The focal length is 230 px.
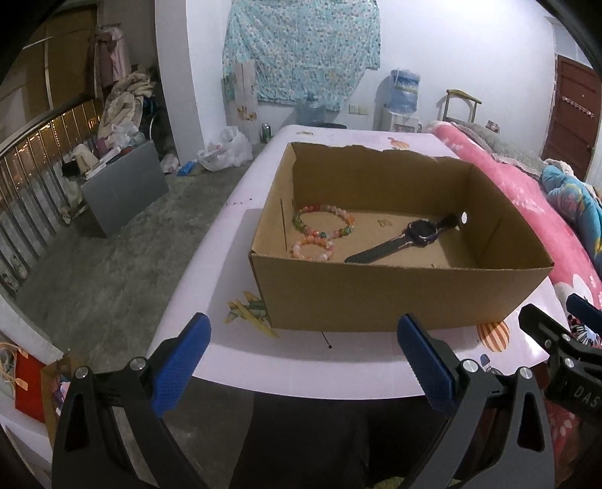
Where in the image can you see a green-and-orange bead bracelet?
[324, 221]

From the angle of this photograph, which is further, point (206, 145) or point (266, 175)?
point (206, 145)

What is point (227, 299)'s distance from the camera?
257mm

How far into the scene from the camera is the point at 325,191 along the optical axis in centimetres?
34.3

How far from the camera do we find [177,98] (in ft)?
4.011

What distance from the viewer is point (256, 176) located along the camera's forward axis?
458 mm

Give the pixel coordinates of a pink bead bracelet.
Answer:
[313, 249]

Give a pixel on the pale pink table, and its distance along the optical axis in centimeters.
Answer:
(233,354), 21.1 centimeters

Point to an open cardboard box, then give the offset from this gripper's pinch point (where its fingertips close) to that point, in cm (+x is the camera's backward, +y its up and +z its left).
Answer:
[395,297], offset (-4.2, -0.1, -7.6)

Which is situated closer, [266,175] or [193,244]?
[266,175]

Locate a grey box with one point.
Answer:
[124, 188]

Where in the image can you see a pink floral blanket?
[527, 210]

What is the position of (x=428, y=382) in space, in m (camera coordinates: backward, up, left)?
(-0.070, -0.050, -0.050)

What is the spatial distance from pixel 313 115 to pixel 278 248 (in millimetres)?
1865

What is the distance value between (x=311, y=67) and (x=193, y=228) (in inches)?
63.57

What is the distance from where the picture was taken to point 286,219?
0.285m

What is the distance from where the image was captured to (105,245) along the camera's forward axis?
3.392 feet

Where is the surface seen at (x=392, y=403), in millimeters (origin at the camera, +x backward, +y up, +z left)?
(-177, -144, -88)

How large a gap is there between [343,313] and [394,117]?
6.268 feet

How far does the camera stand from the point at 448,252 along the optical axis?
0.961 feet

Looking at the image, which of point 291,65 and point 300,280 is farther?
point 291,65

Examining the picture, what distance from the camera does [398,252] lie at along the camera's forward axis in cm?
29.5

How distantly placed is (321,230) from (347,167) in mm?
99
